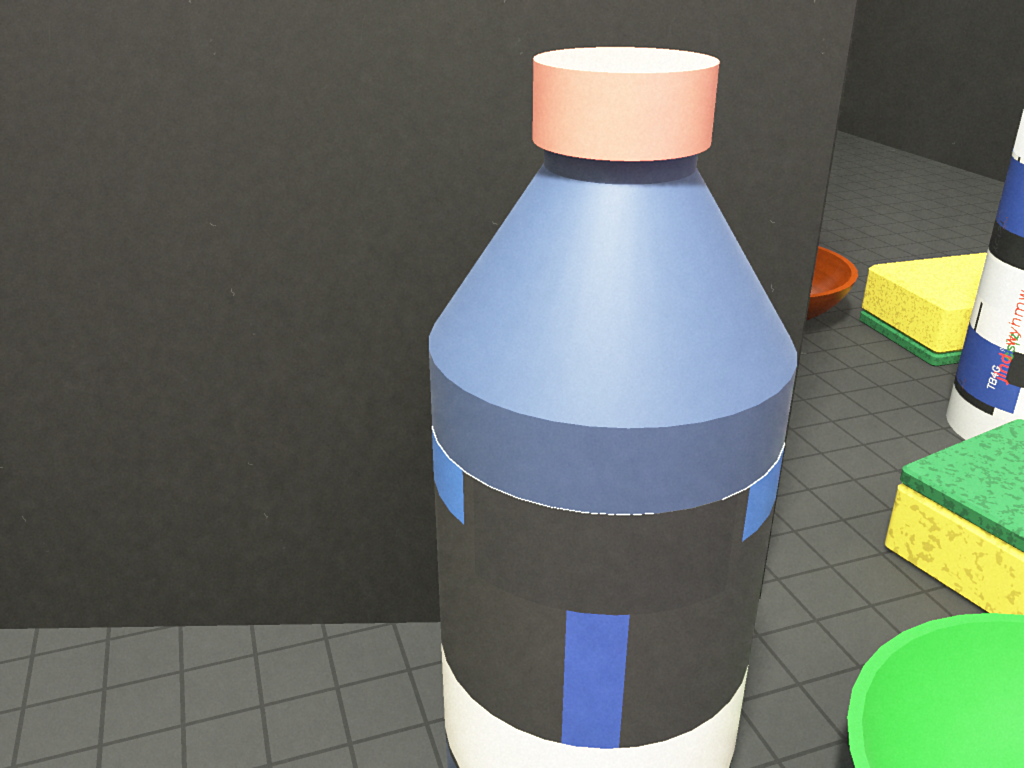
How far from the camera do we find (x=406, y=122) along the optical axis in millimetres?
199

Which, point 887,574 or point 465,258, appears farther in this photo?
point 887,574

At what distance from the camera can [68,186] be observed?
204mm

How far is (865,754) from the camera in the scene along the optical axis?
19.2 centimetres

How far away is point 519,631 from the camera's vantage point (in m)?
0.16

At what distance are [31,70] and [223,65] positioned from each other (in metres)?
0.04

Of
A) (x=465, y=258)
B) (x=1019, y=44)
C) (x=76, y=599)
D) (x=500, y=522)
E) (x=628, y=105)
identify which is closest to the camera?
(x=628, y=105)

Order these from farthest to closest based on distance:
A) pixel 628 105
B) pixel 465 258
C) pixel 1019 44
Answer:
1. pixel 1019 44
2. pixel 465 258
3. pixel 628 105

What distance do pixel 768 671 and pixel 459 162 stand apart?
160mm

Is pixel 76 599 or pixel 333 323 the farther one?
pixel 76 599

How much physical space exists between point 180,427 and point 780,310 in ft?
0.51

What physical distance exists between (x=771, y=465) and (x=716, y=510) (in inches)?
0.62

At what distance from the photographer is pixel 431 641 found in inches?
10.16

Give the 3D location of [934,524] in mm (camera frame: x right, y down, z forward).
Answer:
(129, 43, 276)

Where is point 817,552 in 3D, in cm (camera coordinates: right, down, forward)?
(10.0, 5.5, 29.5)

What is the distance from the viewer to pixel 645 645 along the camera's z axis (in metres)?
0.16

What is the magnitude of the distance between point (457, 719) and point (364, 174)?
0.12 m

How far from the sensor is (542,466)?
14.6cm

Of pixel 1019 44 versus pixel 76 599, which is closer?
pixel 76 599

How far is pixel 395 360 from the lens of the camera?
226 mm

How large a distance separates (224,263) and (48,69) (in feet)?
0.18

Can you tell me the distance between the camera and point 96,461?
9.33 inches

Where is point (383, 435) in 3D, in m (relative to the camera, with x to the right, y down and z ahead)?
(-0.034, 0.013, 0.236)
